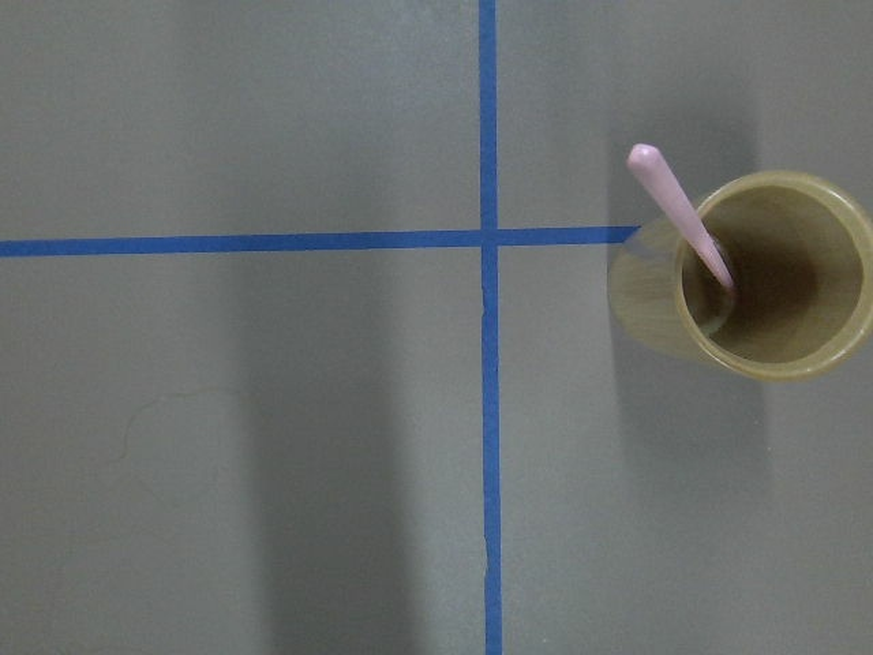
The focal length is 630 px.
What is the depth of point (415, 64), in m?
0.373
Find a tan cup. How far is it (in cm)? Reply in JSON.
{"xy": [795, 239], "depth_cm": 28.4}
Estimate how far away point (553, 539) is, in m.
0.378
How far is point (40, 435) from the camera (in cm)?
39.6
